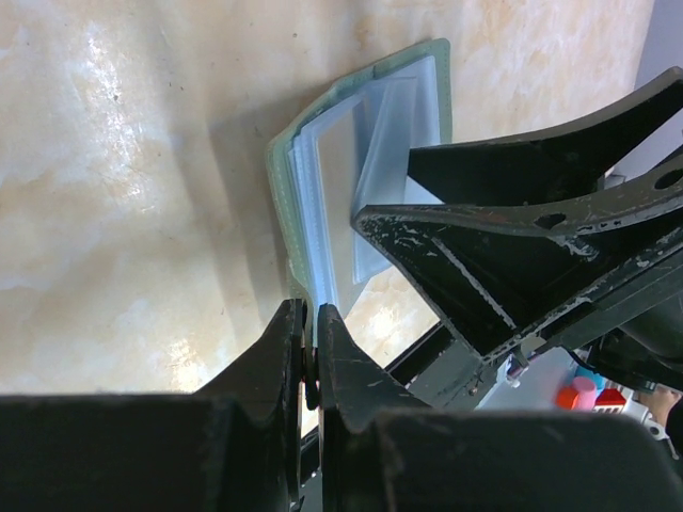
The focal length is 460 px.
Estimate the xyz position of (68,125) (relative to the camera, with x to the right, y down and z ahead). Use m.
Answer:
(-0.079, -0.038, 0.127)

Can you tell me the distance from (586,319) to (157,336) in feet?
0.520

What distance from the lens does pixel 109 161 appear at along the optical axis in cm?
13.8

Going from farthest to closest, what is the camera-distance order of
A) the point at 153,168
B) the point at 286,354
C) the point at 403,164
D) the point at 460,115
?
the point at 460,115 → the point at 403,164 → the point at 153,168 → the point at 286,354

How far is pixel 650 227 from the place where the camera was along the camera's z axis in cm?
14.2

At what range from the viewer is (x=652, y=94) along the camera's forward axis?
0.621ft

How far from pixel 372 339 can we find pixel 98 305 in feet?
0.591

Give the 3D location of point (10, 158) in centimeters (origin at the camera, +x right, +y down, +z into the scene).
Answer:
(-9.0, -2.7, 11.8)

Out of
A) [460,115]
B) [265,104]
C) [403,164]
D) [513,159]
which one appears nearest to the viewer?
[265,104]

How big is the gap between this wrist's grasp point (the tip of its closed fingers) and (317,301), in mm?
42

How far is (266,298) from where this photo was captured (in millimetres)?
209

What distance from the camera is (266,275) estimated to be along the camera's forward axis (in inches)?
8.07

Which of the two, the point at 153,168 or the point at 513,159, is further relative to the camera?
the point at 513,159

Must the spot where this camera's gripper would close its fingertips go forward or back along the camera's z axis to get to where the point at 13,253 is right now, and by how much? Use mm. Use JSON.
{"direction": "back", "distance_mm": 24}

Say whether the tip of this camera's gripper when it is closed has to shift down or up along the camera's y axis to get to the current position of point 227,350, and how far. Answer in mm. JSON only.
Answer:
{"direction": "down", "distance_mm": 22}

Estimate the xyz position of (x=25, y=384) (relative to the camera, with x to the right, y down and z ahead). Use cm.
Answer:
(-10.0, 4.1, 13.8)

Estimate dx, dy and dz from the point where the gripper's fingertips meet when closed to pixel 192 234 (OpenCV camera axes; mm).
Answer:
(-45, -28, 21)

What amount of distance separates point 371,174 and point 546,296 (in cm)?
9.4

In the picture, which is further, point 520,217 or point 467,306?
point 467,306

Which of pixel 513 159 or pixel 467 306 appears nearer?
pixel 467 306

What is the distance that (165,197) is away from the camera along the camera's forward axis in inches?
6.16

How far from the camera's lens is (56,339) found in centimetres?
14.1

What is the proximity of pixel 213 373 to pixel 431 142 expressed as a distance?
0.170 m

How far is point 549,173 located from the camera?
0.219 metres

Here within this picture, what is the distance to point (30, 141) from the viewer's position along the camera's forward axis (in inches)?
4.74

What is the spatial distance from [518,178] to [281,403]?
0.192m

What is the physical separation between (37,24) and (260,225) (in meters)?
0.104
